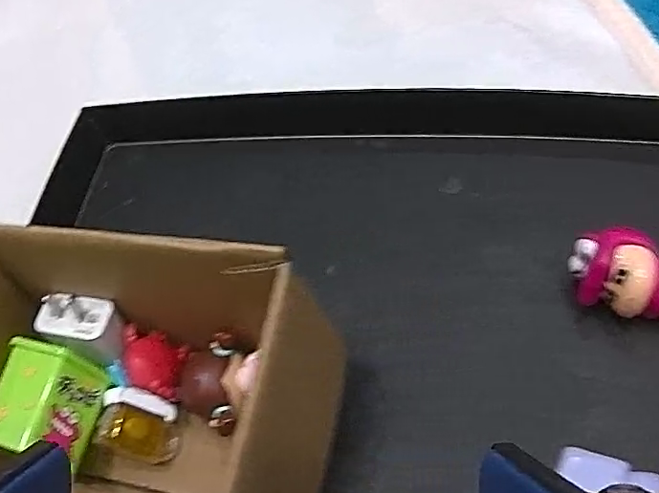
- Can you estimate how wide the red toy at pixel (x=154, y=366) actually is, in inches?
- 1.0 in
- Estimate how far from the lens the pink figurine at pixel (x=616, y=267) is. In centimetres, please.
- 27.0 cm
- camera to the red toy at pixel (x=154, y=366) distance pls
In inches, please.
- 11.8 in
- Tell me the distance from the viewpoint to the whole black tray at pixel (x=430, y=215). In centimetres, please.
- 33.9 cm
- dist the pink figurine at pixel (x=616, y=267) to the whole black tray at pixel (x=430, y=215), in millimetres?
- 98 mm
